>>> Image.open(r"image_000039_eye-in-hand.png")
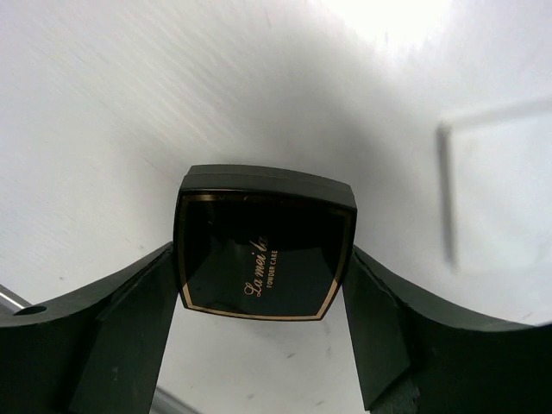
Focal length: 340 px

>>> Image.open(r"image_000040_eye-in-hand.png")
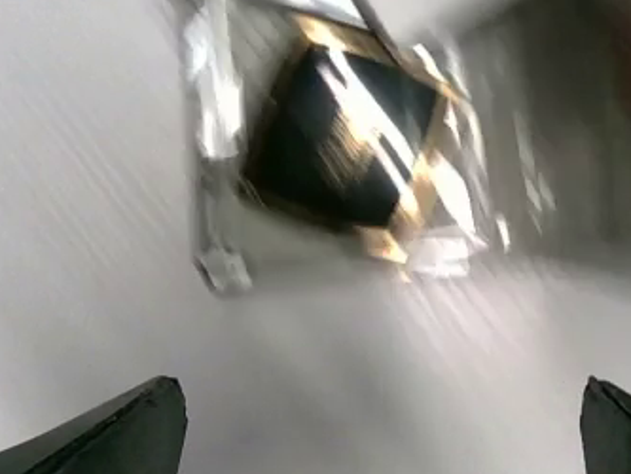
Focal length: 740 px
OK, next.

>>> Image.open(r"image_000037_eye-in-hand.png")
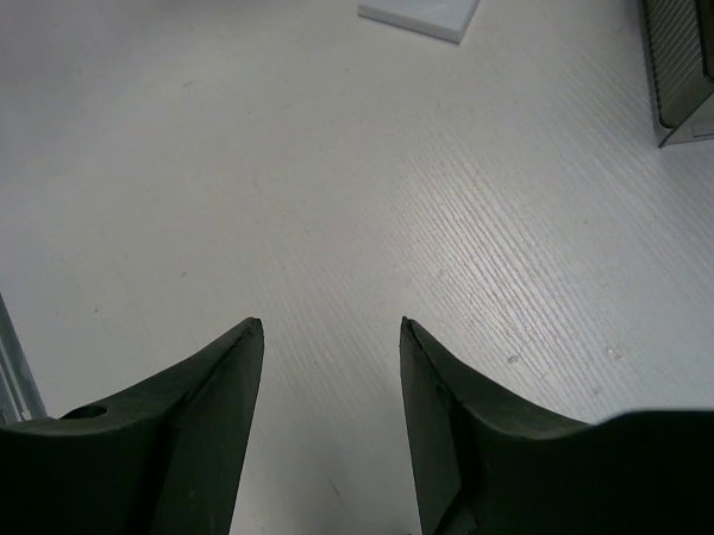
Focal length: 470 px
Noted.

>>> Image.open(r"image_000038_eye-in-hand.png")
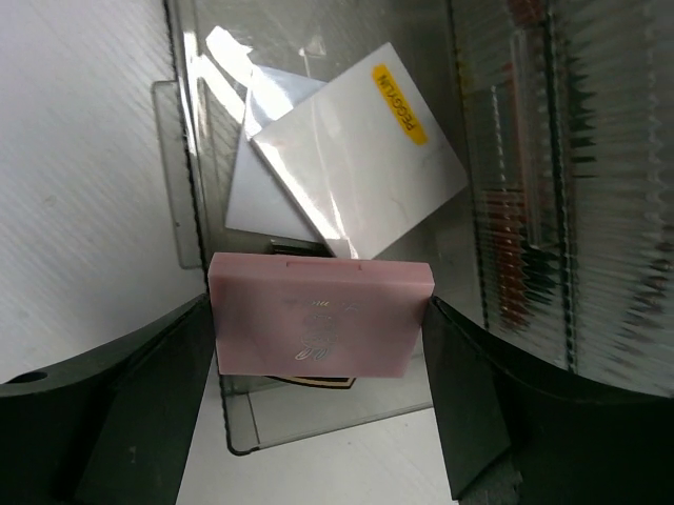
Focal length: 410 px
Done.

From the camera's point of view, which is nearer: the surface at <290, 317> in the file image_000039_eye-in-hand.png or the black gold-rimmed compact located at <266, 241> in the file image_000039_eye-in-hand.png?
Looks like the black gold-rimmed compact located at <266, 241> in the file image_000039_eye-in-hand.png.
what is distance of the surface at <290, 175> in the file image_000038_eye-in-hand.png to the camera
Roughly 0.179 metres.
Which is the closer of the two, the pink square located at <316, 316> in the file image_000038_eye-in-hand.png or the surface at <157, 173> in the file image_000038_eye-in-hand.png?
That's the pink square located at <316, 316> in the file image_000038_eye-in-hand.png.
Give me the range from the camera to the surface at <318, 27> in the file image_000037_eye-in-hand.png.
I'd say 0.335 metres.
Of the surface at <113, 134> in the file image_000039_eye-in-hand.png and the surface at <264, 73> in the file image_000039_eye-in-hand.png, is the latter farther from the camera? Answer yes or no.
no
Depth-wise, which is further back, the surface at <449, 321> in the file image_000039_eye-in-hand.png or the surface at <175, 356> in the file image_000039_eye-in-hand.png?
The surface at <175, 356> in the file image_000039_eye-in-hand.png sits farther back.
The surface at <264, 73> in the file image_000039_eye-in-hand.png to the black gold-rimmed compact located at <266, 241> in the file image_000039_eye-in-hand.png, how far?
~0.075 metres
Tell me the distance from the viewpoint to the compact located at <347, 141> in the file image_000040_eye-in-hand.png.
Roughly 0.257 metres.
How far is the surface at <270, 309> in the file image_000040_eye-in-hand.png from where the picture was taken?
Maybe 0.282 metres.
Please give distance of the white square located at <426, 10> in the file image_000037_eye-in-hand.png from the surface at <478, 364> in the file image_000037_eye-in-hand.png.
Around 0.233 metres, point to point.
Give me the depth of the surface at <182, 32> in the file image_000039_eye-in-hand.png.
It's about 0.143 metres away.
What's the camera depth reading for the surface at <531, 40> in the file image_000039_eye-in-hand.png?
Around 0.128 metres.
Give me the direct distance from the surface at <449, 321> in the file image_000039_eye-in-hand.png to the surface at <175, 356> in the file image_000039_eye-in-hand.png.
Best guess: 0.221 metres.
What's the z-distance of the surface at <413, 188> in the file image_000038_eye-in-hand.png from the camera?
Roughly 0.193 metres.
